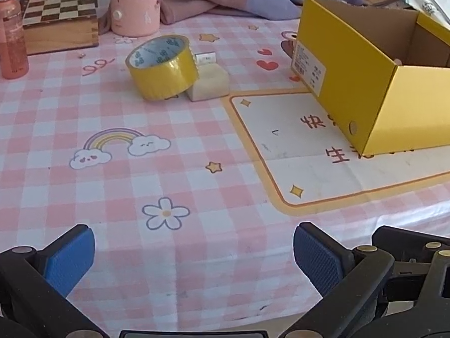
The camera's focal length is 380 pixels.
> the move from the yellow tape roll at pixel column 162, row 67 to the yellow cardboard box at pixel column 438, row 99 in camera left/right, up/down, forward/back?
32.0 cm to the right, 3.5 cm down, 5.1 cm back.
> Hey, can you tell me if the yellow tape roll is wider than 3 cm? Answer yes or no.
Yes.
